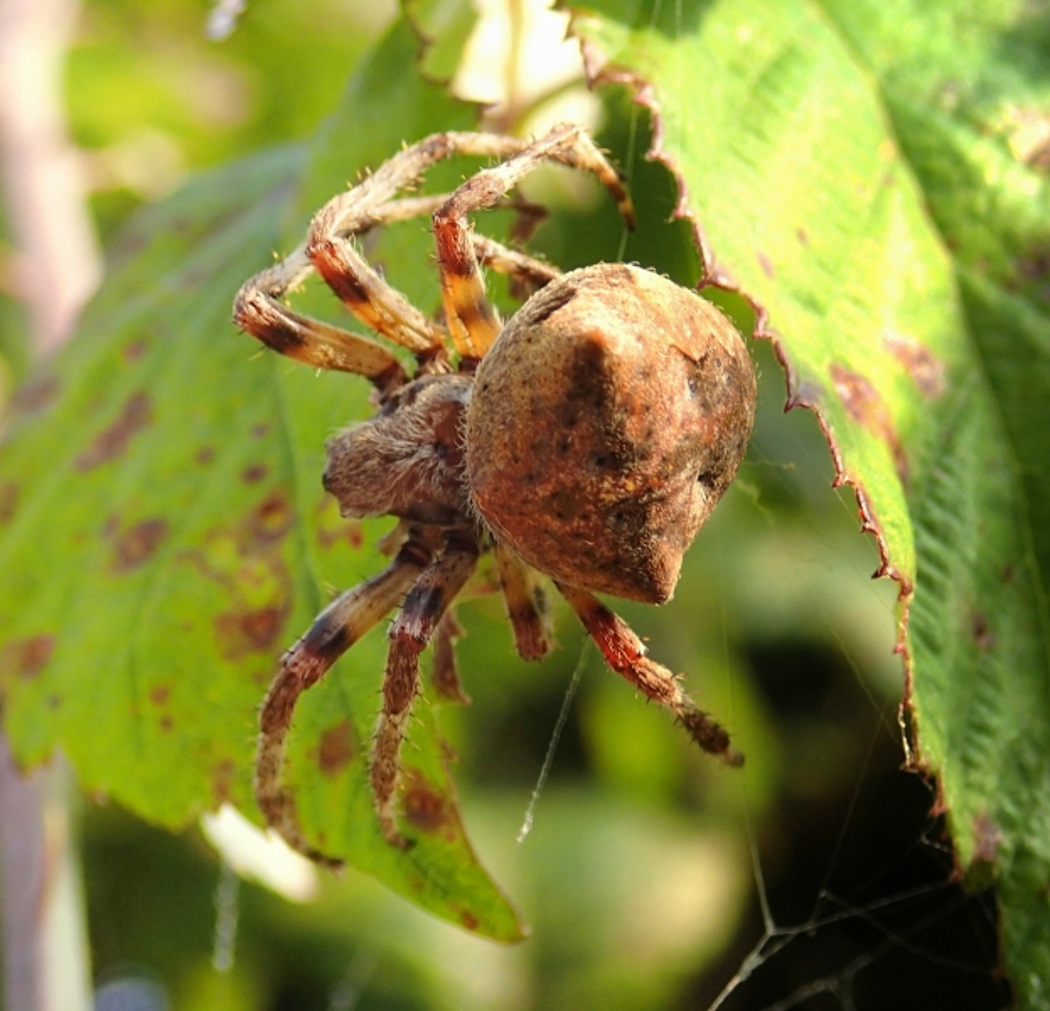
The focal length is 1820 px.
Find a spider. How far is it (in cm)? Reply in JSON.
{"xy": [503, 443], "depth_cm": 6.5}
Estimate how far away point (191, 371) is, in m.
0.083
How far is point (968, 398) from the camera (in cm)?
6.9
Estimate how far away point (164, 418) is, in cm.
8.3
